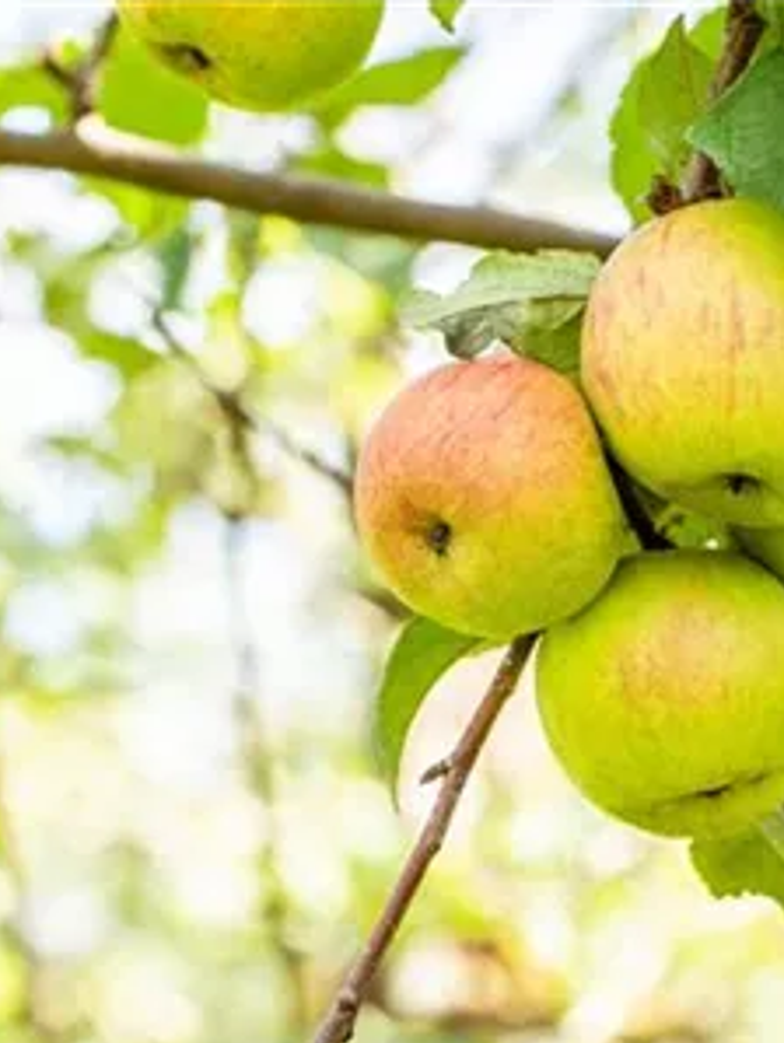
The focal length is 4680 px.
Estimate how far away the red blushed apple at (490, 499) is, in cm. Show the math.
Edge pixels: (492, 354), (490, 643)
Physical size ~ 5.9 cm
Size in pixels = sqrt((492 - 490)**2 + (643 - 354)**2) = 289 px
Depth = focal length * physical size / size in pixels = 4680 * 5.9 / 289 = 95.5 cm
